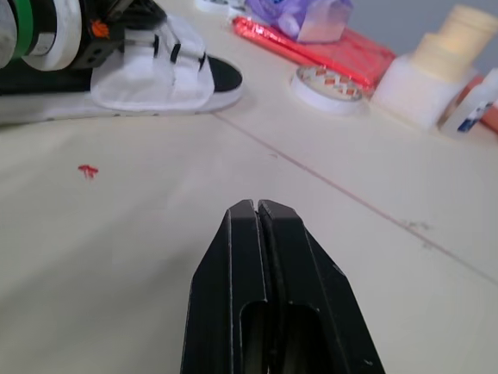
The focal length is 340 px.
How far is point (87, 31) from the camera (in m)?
0.19
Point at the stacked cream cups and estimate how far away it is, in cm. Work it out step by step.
Pixel: (438, 62)
Edges: (440, 30), (476, 56)
Apparent size = √((476 - 440)² + (56 - 30)²) = 44 px
Real size ≈ 5.3 cm
Distance from the camera = focal length × real size / apparent size = 340 × 5.3 / 44 = 41.0 cm
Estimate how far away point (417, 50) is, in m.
0.42
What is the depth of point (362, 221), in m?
0.26
